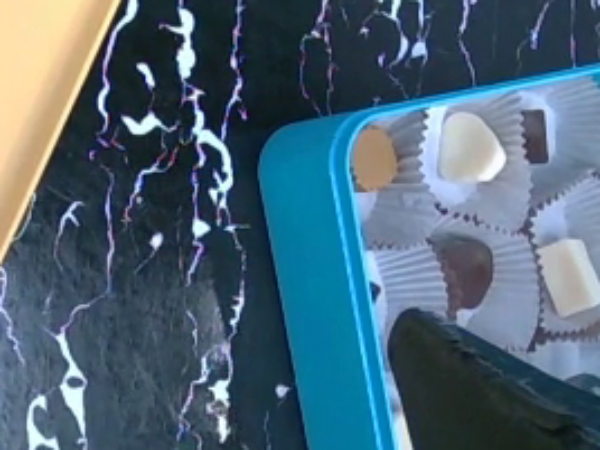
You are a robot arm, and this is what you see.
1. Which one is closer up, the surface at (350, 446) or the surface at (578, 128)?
The surface at (350, 446).
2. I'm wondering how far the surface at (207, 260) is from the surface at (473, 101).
approx 14.1 centimetres
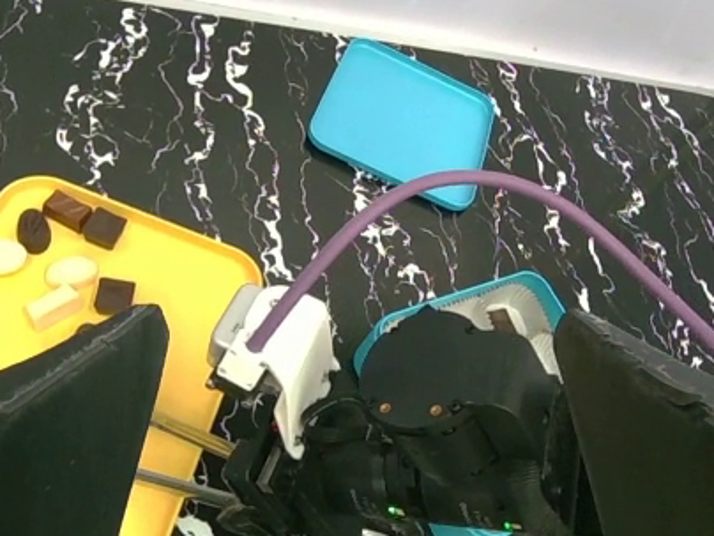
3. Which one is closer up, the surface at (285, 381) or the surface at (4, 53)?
The surface at (285, 381).
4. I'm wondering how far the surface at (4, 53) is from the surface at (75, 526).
approx 63.8 centimetres
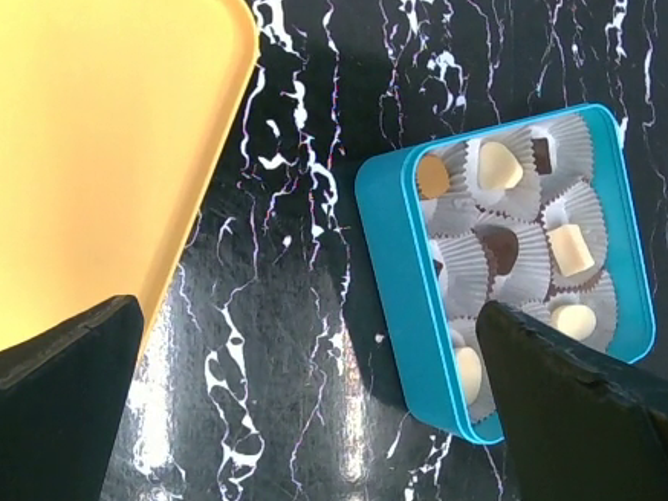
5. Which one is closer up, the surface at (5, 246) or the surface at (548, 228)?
The surface at (5, 246).
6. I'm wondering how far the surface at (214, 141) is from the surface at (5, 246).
approx 11.8 centimetres
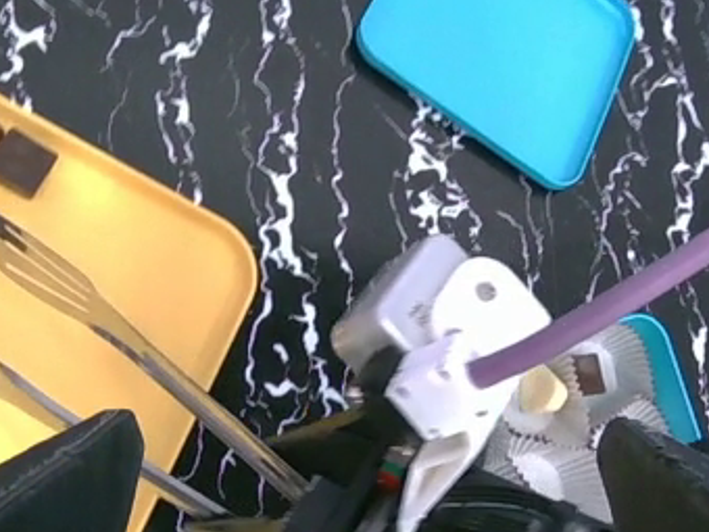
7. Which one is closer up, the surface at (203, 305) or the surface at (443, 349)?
The surface at (443, 349).
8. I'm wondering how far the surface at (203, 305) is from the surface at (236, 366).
approx 3.8 centimetres
